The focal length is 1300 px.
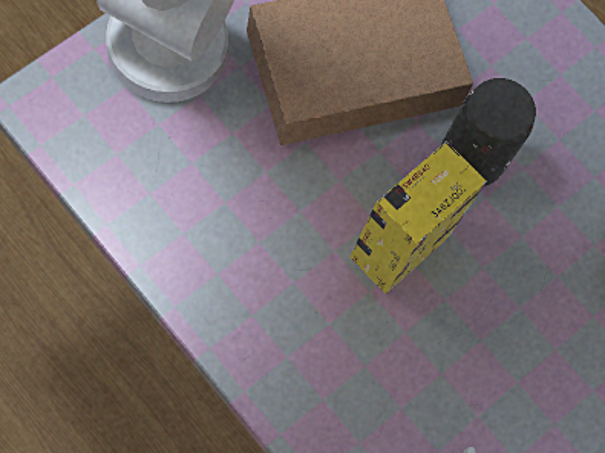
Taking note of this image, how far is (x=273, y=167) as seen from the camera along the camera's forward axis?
1448 mm

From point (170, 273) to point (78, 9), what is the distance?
1.227 meters

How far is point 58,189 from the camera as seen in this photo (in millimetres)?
1410

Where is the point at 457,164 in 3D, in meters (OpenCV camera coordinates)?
(0.152, -0.061, 1.284)

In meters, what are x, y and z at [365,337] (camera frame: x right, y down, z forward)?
(0.067, 0.119, 1.395)

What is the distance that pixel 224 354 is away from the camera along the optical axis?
4.497 ft

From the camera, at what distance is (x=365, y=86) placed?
1426mm

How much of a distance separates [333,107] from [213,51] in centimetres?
15.1

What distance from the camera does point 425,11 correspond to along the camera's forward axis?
1466 mm

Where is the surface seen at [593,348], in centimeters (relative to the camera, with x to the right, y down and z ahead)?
(31.6, 13.2, 142.1)

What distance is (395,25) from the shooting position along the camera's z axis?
1.456 m

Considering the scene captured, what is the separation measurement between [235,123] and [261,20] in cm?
11.7

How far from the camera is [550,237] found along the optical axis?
1.458m

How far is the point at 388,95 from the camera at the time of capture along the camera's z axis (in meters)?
1.426

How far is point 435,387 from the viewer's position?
1.385 meters
